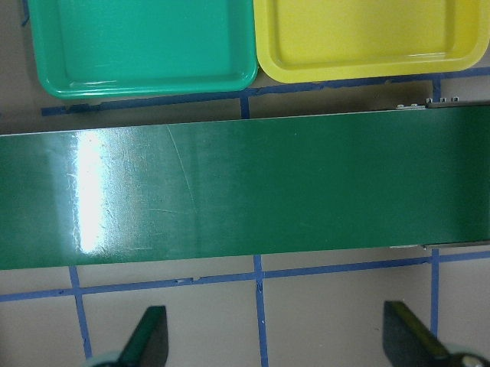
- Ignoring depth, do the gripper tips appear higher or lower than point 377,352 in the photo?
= higher
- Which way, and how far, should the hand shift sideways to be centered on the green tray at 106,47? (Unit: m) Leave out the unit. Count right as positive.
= -0.180
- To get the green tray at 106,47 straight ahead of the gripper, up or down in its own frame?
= up
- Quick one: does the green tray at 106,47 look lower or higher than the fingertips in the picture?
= higher
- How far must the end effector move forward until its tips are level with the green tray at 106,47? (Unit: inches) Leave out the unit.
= 11.0
